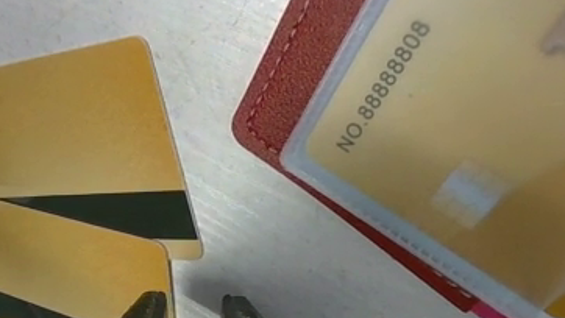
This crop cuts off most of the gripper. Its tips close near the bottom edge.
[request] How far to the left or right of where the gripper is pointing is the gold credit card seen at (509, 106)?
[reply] 4.8cm to the right
